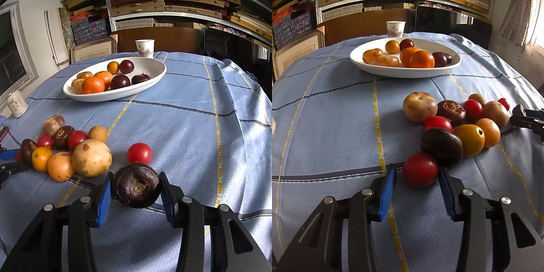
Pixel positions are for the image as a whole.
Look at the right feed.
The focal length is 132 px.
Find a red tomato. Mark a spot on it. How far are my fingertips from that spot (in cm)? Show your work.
Where the fingertips would meet: pixel (416, 169), depth ≈ 13.1 cm
Red tomato: pixel (420, 170), depth ≈ 10.4 cm
Forward = object depth - fingertip depth = 10.4 - 13.1 = -2.7 cm
Right of the fingertips ≈ 0.3 cm
Down from the fingertips ≈ -0.7 cm
Straight-line distance = sqrt(forward^2 + right^2 + down^2) = sqrt((-2.7)^2 + 0.3^2 + (-0.7)^2) = 2.8 cm
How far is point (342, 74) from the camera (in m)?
0.230
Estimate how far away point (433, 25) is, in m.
0.918
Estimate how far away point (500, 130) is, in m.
0.179
